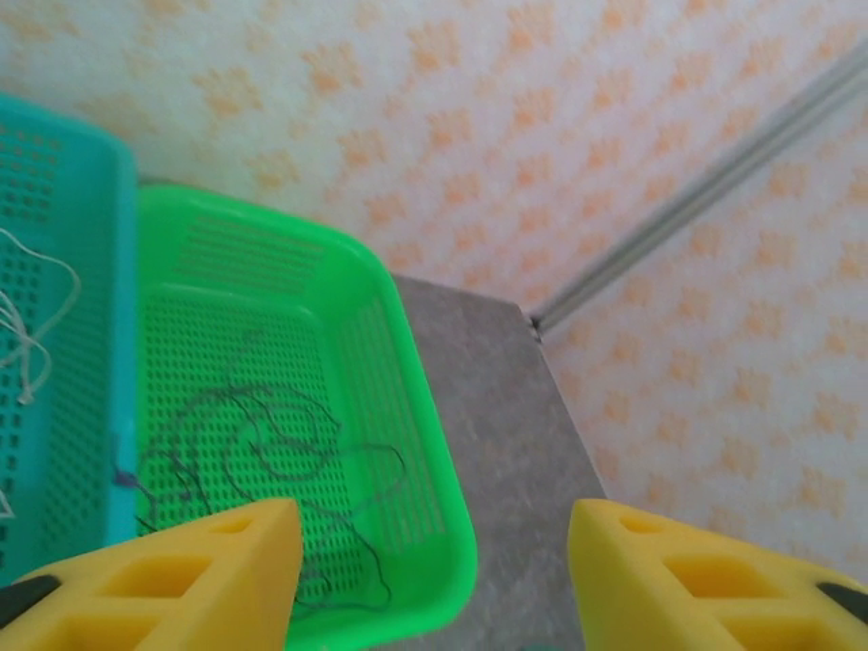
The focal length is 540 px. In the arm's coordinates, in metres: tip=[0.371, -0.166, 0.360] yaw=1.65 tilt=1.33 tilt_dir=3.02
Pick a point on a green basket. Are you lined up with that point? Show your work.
Green basket: at (285, 387)
Going straight down, the gripper lands: below the image
Offset right in the image ~ 0.076 m
Offset up in the image ~ 0.284 m
Image right, in the arm's axes = (cos(yaw), sin(yaw)) = (cos(1.65), sin(1.65)) = (-0.079, 0.997)
Image up, in the arm's axes = (-sin(yaw), cos(yaw)) = (-0.997, -0.079)
Move = offset right * image right + offset up * image up = 0.076 * (-0.079, 0.997) + 0.284 * (-0.997, -0.079) = (-0.289, 0.053) m
Target = tip + move = (0.371, -0.166) + (-0.289, 0.053) = (0.082, -0.113) m
Distance to move = sqrt((-0.289)**2 + 0.053**2) = 0.294 m
Lined up (within 0.02 m)? 0.294 >= 0.02, so no
